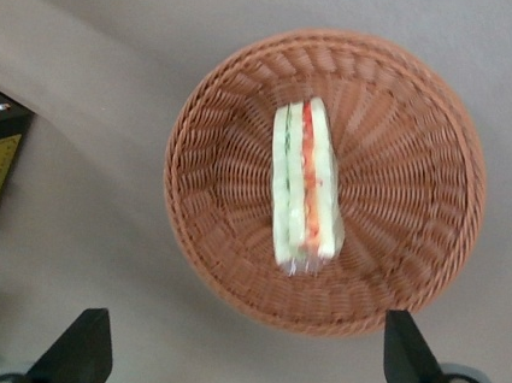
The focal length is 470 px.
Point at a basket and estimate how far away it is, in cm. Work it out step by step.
Location: (412, 178)
Endpoints: (165, 182), (484, 182)
Size in the image = 484 − 165 = 319 px
Actual size ≈ 28.9 cm
Distance = focal length × actual size ÷ size in the image = 470 × 28.9 ÷ 319 = 42.6 cm
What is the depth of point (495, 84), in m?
0.430
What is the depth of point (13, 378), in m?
0.107
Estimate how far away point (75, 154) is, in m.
0.508
